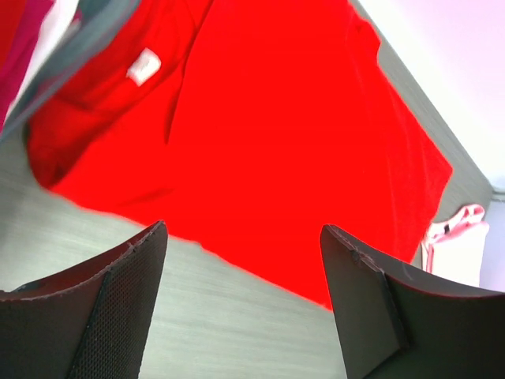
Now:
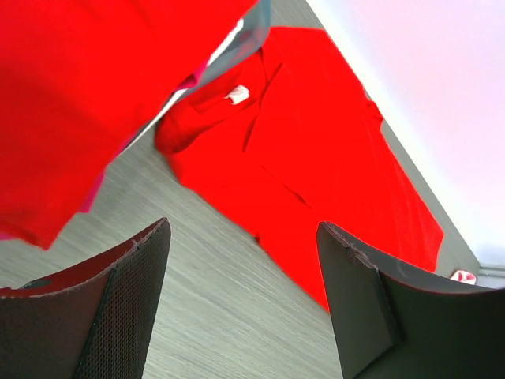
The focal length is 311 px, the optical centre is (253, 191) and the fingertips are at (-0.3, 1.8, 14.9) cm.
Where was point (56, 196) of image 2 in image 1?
out of view
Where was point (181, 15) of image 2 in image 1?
out of view
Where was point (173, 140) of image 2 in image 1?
[53, 159]
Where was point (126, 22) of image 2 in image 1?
out of view
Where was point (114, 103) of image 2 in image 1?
out of view
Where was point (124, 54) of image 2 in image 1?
out of view
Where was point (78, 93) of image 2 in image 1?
out of view
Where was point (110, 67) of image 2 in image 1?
out of view
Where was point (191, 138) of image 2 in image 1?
[80, 148]
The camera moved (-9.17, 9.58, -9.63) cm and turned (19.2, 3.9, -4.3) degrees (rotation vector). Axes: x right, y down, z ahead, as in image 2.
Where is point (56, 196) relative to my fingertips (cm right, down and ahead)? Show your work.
Same point in image 1: out of view, so can't triangulate
Depth ~ 15.6 cm
Right of the camera = (x - centre x) * depth / focal length = (56 - 253) * 15.6 / 311 = -9.9 cm
Down from the camera = (y - centre y) * depth / focal length = (196 - 191) * 15.6 / 311 = 0.3 cm
From the fingertips = (right, down, depth) - fingertips = (-9.9, 0.3, 15.6) - (-0.3, 1.8, 14.9) = (-9.6, -1.5, 0.7) cm
Is that point where the fingertips would close? no
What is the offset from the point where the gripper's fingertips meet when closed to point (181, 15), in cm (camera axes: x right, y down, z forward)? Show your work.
Same point in image 1: out of view, so can't triangulate
Depth ~ 18.7 cm
Right of the camera = (x - centre x) * depth / focal length = (181 - 253) * 18.7 / 311 = -4.3 cm
Down from the camera = (y - centre y) * depth / focal length = (15 - 191) * 18.7 / 311 = -10.6 cm
From the fingertips = (right, down, depth) - fingertips = (-4.3, -10.6, 18.7) - (-0.3, 1.8, 14.9) = (-4.0, -12.4, 3.8) cm
Is that point where the fingertips would close? no
